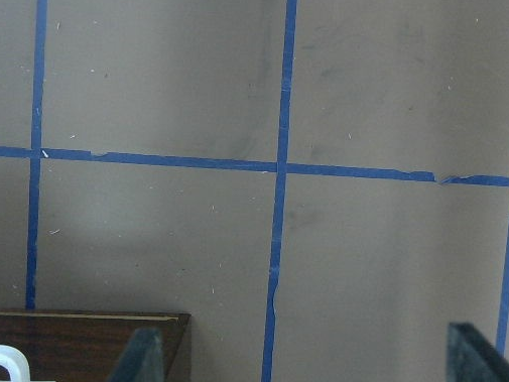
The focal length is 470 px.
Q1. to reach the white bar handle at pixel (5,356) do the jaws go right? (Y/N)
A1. N

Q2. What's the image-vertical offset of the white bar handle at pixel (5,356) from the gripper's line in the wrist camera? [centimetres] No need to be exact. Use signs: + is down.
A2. 8

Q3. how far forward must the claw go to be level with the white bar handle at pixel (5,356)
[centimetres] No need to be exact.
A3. 14

